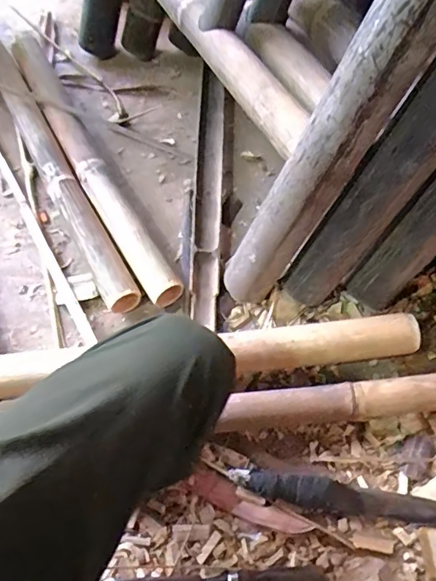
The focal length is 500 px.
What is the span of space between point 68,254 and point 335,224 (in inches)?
16.81

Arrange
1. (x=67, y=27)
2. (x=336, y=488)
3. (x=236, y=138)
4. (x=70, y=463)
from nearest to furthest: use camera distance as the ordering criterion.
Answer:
1. (x=70, y=463)
2. (x=336, y=488)
3. (x=236, y=138)
4. (x=67, y=27)

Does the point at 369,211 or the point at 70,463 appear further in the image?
the point at 369,211

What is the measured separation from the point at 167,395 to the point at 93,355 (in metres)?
0.083

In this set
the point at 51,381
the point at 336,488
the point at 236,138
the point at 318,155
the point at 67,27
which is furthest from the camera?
the point at 67,27

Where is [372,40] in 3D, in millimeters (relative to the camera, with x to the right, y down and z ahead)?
(143, -231, 455)

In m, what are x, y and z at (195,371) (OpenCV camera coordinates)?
(-0.020, 0.072, 0.448)

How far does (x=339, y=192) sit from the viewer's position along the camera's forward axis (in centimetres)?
60.0

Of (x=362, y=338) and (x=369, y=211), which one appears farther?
(x=362, y=338)

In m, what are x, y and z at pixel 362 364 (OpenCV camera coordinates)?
(0.202, 0.103, 0.689)

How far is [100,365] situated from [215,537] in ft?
0.939

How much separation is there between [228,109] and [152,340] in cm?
60.2

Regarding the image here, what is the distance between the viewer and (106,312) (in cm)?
74.3

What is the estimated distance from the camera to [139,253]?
723 millimetres

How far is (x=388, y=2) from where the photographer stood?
1.432 feet

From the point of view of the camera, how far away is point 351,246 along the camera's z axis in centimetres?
62.4

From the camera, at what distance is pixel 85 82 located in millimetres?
944

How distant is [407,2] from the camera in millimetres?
423

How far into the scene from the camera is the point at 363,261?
0.687 m

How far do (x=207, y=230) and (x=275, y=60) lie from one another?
25.8 centimetres

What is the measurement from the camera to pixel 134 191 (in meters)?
0.865

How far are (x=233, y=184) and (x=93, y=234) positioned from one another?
250 mm

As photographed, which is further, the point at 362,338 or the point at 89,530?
the point at 362,338
